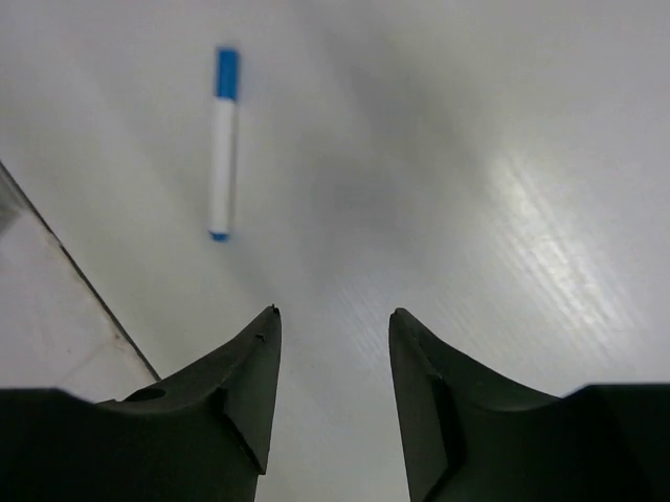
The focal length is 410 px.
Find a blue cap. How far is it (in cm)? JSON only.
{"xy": [226, 54], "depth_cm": 25.4}
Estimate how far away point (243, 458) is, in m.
0.089
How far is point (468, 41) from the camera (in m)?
0.222
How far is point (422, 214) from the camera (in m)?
0.249
